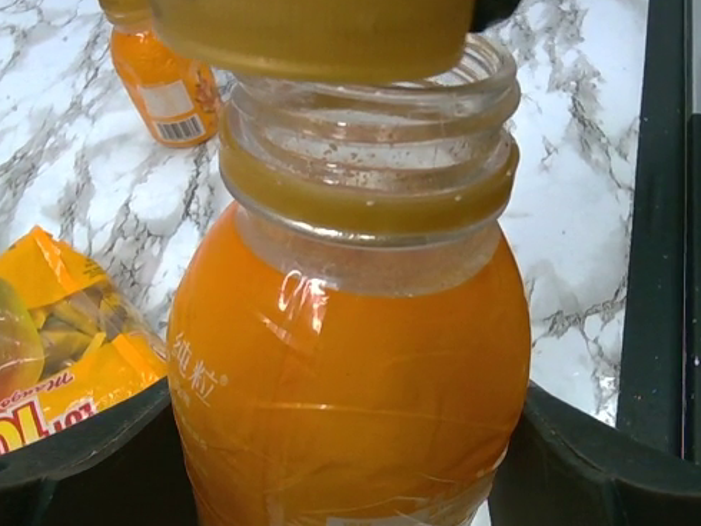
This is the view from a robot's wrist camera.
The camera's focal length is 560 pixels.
> Camera-to-point at [13, 428] range?
The camera is 24.9 centimetres from the point at [13, 428].
> Camera-to-point at [42, 75] range?
The camera is 54.5 centimetres from the point at [42, 75].
> Camera-to-point at [203, 159] range?
The camera is 44.6 centimetres from the point at [203, 159].
> Camera-to-point at [618, 273] range?
The camera is 33.8 centimetres from the point at [618, 273].
> Camera-to-point at [567, 112] range?
The camera is 42.4 centimetres from the point at [567, 112].
